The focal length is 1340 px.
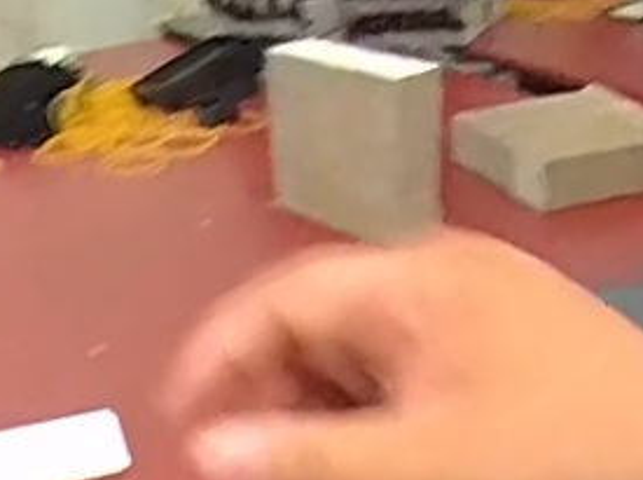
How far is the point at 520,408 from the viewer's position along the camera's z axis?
11.61 inches

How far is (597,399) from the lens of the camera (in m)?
0.304

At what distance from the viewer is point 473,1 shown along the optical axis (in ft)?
3.938

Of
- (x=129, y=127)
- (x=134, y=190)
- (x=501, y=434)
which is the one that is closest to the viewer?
(x=501, y=434)

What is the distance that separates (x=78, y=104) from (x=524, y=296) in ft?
2.764

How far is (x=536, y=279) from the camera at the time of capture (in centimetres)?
31.0

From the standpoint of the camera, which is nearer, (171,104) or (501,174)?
(501,174)

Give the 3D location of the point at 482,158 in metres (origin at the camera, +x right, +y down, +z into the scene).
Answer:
(0.107, -0.054, 0.896)

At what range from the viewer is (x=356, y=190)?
0.806 meters

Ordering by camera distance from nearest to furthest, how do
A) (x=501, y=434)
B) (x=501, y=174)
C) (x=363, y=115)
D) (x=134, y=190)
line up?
(x=501, y=434) < (x=363, y=115) < (x=501, y=174) < (x=134, y=190)

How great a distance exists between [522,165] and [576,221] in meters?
0.049

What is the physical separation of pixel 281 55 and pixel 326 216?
0.103m

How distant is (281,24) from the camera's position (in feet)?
3.764

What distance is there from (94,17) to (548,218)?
120.2 centimetres

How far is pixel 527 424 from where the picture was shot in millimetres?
295

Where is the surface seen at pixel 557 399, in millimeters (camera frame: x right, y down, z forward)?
(53, 36, 300)

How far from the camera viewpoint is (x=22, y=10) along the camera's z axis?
1871 millimetres

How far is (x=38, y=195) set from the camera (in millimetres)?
981

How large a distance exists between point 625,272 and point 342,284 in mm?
536

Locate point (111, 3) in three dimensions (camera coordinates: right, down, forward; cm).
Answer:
(-30.3, -34.0, 192.5)

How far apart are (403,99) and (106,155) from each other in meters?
0.347

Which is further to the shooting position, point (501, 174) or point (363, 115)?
point (501, 174)

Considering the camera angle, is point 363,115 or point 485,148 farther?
point 485,148
